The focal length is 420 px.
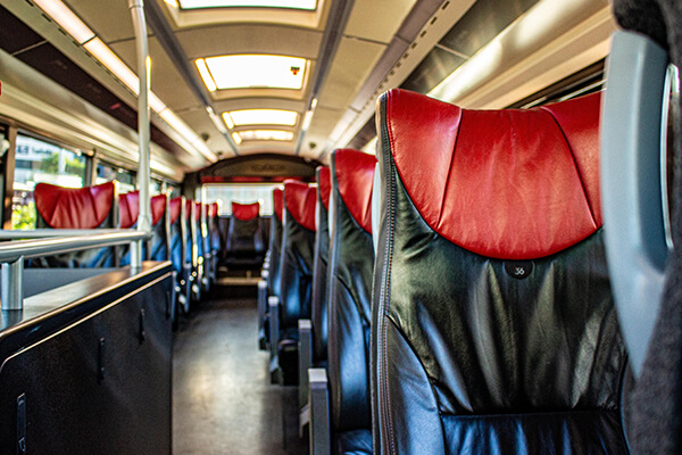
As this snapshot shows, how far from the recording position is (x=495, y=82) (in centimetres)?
358

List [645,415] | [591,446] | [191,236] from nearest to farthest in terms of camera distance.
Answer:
[645,415], [591,446], [191,236]

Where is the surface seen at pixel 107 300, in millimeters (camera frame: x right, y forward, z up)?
(-666, 1197, -209)

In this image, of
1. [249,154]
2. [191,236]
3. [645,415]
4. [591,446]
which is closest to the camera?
[645,415]

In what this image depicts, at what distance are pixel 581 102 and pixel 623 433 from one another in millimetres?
742

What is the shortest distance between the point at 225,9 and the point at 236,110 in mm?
3021

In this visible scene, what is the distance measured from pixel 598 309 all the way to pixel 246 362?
11.5 ft

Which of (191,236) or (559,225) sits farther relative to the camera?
(191,236)

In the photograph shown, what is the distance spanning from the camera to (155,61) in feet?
13.2

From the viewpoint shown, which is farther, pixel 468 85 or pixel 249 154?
pixel 249 154

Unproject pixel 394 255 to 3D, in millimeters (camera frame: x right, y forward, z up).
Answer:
(119, 928, -62)

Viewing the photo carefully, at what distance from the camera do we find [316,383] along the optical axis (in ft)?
4.58

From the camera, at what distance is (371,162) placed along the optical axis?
1753 millimetres

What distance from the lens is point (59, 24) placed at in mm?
2941

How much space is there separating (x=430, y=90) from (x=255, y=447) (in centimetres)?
360

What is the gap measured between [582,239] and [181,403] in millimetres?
2923

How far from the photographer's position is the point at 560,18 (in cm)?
262

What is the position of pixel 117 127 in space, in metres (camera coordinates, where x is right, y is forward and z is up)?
(-2.86, 5.38, 1.28)

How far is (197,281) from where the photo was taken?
5793mm

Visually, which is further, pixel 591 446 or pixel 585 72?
pixel 585 72

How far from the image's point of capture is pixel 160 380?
5.55 feet

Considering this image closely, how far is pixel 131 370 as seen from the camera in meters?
1.36

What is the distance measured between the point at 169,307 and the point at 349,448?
1.00 m
